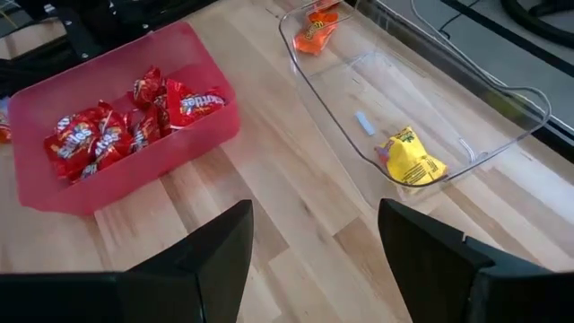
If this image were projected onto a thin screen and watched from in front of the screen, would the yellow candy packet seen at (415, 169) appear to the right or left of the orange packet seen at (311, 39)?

right

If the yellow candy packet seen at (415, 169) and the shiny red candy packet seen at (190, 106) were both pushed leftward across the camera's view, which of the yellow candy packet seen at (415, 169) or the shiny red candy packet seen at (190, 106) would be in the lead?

the shiny red candy packet

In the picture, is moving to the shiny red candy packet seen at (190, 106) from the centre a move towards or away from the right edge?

away from

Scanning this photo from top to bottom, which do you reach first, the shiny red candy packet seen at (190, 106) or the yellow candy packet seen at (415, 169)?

the shiny red candy packet

